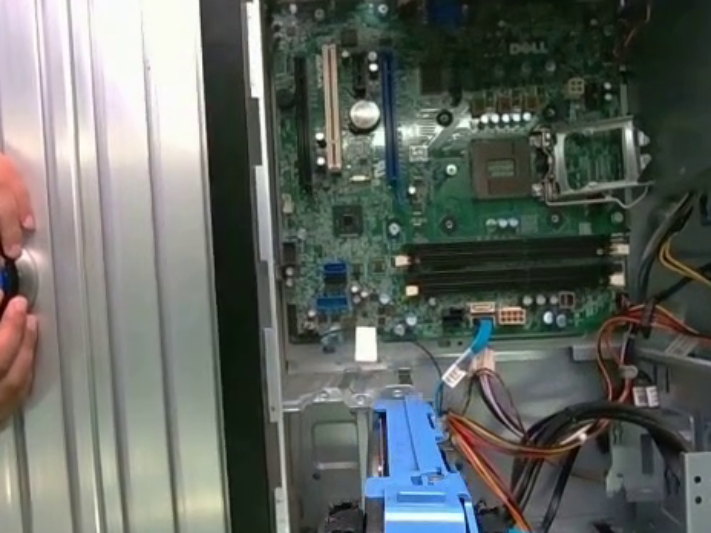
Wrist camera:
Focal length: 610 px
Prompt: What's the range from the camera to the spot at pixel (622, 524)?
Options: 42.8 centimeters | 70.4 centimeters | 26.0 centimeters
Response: 42.8 centimeters

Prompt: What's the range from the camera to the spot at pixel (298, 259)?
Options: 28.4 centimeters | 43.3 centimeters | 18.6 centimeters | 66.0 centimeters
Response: 43.3 centimeters

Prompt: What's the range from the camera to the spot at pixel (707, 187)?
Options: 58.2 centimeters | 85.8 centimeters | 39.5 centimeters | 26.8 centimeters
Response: 39.5 centimeters

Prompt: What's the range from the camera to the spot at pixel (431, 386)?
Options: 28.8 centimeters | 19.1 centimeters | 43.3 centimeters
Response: 43.3 centimeters

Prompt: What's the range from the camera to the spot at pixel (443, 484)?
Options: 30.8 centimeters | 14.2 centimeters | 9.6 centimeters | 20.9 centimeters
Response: 14.2 centimeters

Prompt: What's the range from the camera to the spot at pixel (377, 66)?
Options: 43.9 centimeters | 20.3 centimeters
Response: 43.9 centimeters

